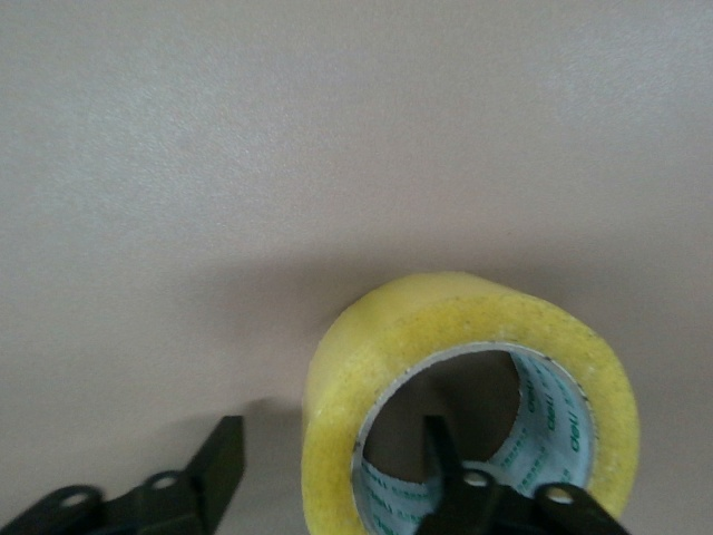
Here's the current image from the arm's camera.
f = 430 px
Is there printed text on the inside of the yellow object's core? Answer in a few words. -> Yes, there is
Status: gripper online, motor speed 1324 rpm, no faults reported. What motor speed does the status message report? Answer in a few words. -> 1324 rpm
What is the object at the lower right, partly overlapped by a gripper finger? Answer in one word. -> Tape
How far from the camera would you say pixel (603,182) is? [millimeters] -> ~170 millimetres
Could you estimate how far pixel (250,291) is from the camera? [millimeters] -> ~156 millimetres
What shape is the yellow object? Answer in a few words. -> A round ring
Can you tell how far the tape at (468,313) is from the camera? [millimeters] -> ~124 millimetres
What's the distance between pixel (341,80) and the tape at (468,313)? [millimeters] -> ~92 millimetres
